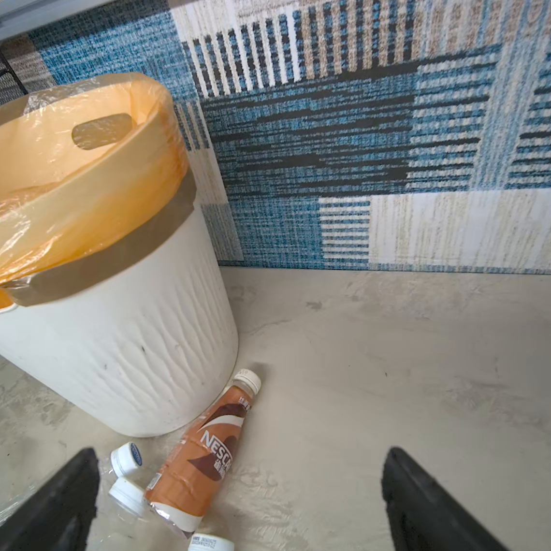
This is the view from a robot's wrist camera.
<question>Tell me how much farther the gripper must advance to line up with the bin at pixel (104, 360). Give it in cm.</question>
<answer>To be level with the bin at pixel (104, 360), the gripper must still advance 16.1 centimeters.</answer>
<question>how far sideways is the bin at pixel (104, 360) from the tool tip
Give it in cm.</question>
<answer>The lateral offset of the bin at pixel (104, 360) from the gripper fingertips is 11.5 centimeters to the left.</answer>
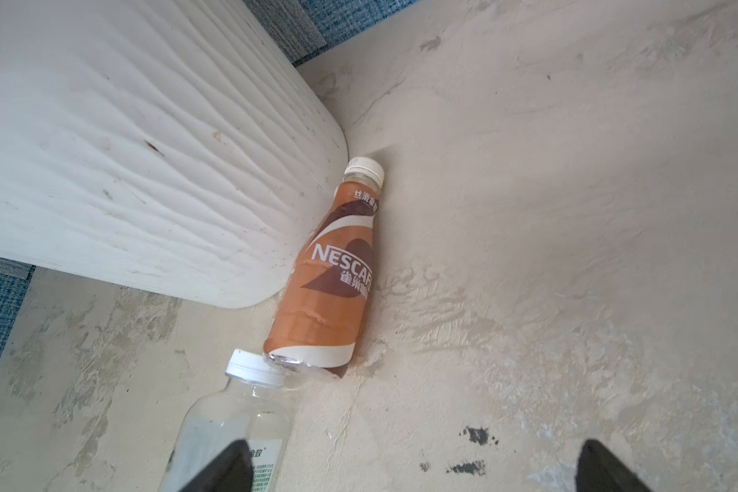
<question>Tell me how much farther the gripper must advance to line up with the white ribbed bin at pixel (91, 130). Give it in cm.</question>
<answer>To be level with the white ribbed bin at pixel (91, 130), the gripper must still advance 12.7 centimeters.</answer>
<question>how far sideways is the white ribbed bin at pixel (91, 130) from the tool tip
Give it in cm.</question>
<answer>The lateral offset of the white ribbed bin at pixel (91, 130) from the gripper fingertips is 15.5 centimeters to the left.</answer>
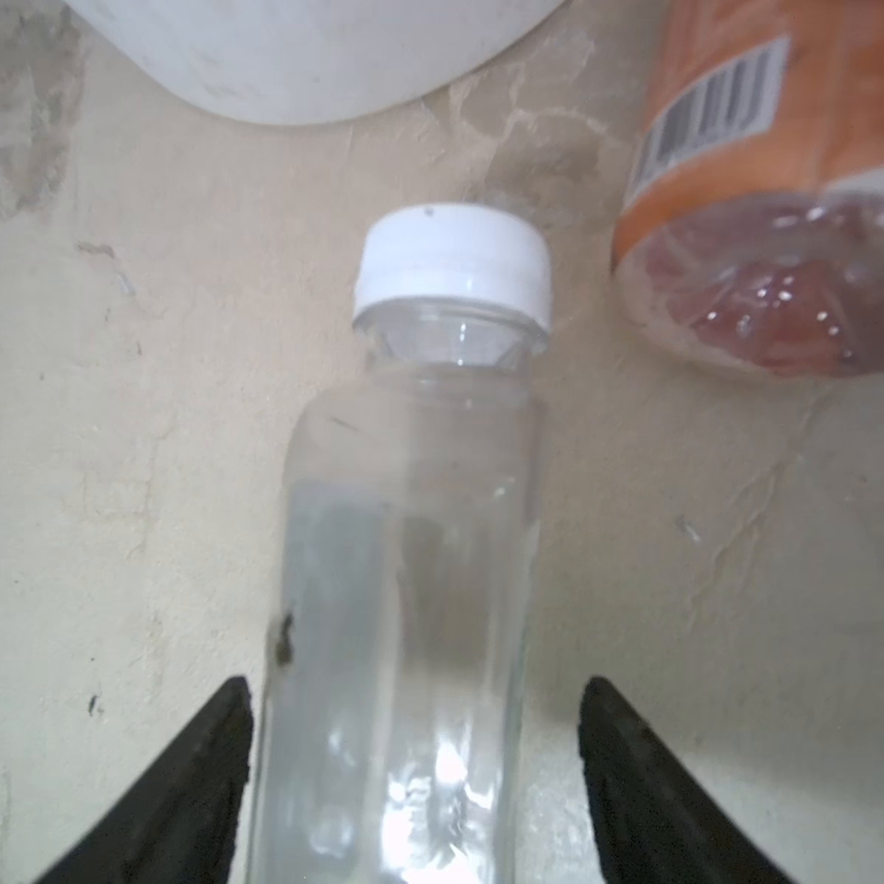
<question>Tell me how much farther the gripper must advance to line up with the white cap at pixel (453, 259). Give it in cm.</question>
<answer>To be level with the white cap at pixel (453, 259), the gripper must still advance 2.8 centimeters.</answer>
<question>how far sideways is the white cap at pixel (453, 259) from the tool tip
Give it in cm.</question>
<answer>The lateral offset of the white cap at pixel (453, 259) from the gripper fingertips is 0.8 centimeters to the right.</answer>
